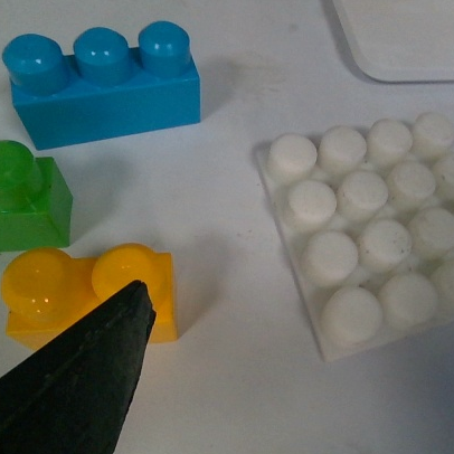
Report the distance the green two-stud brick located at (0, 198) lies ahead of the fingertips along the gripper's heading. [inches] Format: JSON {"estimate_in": 3.4}
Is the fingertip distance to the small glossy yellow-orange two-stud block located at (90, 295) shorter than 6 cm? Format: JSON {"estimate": false}
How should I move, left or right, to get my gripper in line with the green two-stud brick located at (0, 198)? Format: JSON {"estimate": "left"}
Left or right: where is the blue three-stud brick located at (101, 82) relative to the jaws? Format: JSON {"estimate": "left"}
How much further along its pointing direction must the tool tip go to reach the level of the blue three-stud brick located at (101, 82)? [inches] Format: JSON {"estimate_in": 6.2}
